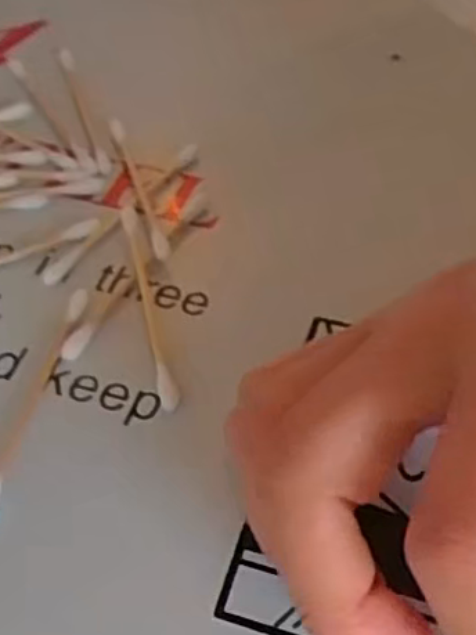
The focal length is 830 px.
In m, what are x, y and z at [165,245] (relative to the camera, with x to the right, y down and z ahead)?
(-0.020, -0.020, 0.236)

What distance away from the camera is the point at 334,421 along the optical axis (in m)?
0.146

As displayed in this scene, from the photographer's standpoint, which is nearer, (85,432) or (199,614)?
(199,614)

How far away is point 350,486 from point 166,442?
0.218ft

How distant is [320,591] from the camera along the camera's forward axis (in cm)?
14.1

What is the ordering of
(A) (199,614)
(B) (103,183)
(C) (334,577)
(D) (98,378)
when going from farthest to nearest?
(B) (103,183) > (D) (98,378) > (A) (199,614) > (C) (334,577)

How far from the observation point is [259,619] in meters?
0.168

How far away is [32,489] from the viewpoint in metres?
0.187

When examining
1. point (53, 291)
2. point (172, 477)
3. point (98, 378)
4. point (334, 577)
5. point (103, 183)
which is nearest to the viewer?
point (334, 577)

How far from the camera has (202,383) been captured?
0.211 meters

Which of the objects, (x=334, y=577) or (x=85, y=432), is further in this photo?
(x=85, y=432)

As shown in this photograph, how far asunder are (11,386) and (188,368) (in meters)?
0.045

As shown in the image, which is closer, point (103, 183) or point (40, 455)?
point (40, 455)

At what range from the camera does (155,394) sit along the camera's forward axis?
208mm

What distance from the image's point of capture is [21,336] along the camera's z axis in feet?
0.728

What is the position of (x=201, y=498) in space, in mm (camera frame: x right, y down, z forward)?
(-8, 41, 185)

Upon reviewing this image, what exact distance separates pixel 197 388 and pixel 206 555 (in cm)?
4.8

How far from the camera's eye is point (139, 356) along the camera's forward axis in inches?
8.50

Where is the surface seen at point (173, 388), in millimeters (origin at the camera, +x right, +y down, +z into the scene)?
(-16, 18, 209)

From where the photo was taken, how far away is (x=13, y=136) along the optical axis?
280 mm

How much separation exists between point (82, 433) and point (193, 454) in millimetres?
28

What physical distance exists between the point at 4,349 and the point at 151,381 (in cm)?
4.1

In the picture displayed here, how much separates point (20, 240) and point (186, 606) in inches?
4.93
